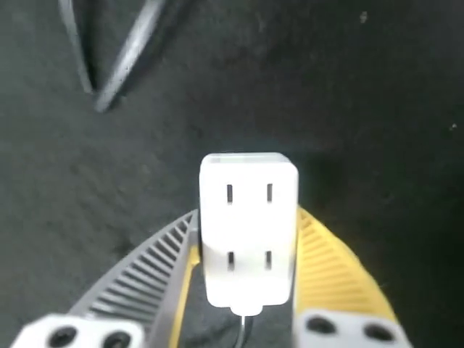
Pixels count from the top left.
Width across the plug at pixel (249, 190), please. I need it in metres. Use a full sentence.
For the plug at pixel (249, 190), the width is 0.029 m.
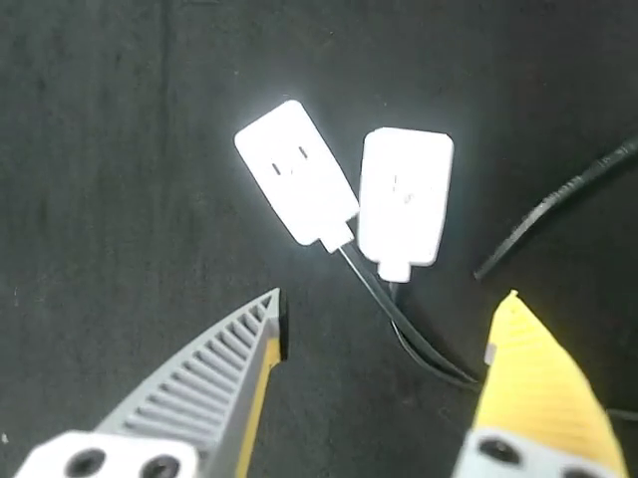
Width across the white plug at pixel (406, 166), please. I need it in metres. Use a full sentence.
For the white plug at pixel (406, 166), the width is 0.031 m.
